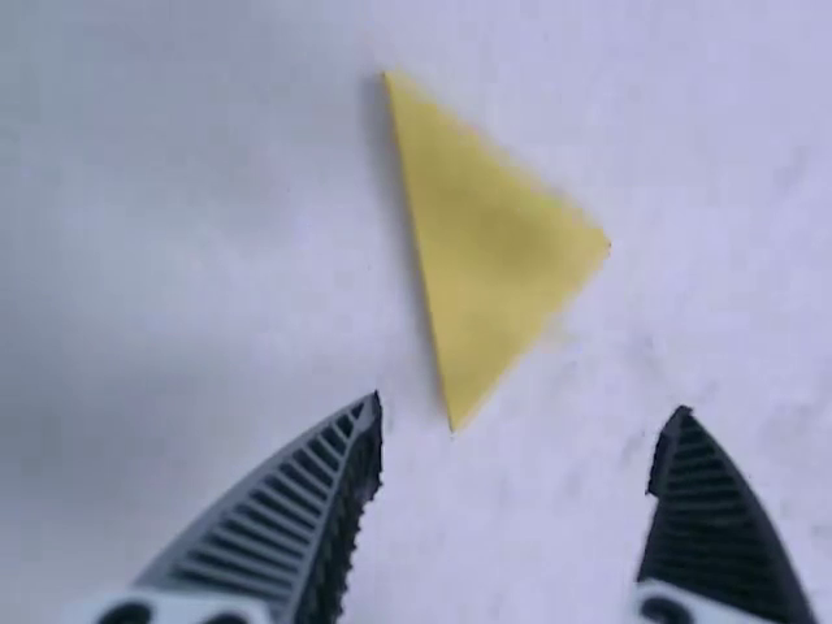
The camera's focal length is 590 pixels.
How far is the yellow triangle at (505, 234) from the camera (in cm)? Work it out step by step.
Actual size ≈ 4.8 cm
Edge pixels: (414, 252), (590, 218)
Size in pixels = √((590 - 414)² + (252 - 218)²) = 179 px
Depth = focal length · actual size / size in pixels = 590 · 4.8 / 179 = 15.8 cm
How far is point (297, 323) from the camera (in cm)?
17.0
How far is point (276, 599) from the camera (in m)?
0.08
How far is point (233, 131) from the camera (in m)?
0.15
